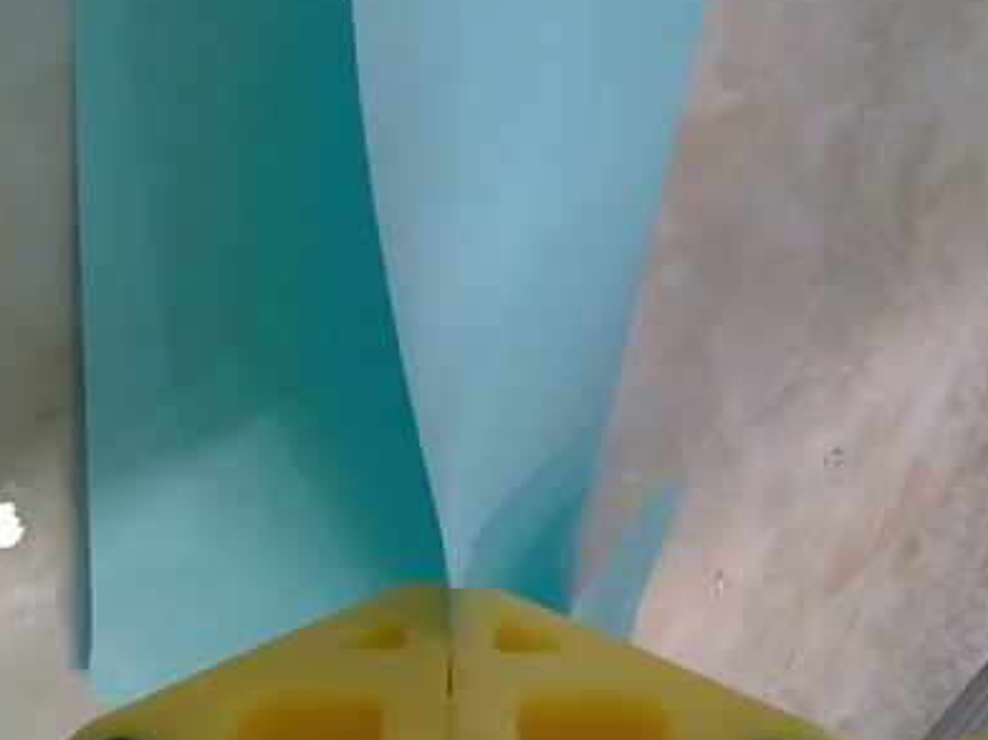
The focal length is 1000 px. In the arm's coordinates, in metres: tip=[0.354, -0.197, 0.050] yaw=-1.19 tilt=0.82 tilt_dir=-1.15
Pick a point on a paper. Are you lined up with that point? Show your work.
Paper: pixel (299, 453)
Where the gripper would land if lowered vertically: (228, 479)
Gap right in the picture ≈ 0.010 m
Gap up in the picture ≈ -0.002 m
Picture right, in the arm's axes = (cos(yaw), sin(yaw)) = (cos(-1.19), sin(-1.19)) = (0.372, -0.928)
Picture up, in the arm's axes = (-sin(yaw), cos(yaw)) = (0.928, 0.372)
Move = gap right × picture right + gap up × picture up = 0.010 × (0.372, -0.928) + (-0.002) × (0.928, 0.372) = (0.002, -0.010) m
New position = tip + move = (0.354, -0.197) + (0.002, -0.010) = (0.356, -0.207) m
Length of the move = √(0.002² + (-0.010)²) = 0.010 m
Lined up (within 0.02 m)? 0.010 < 0.02, so yes
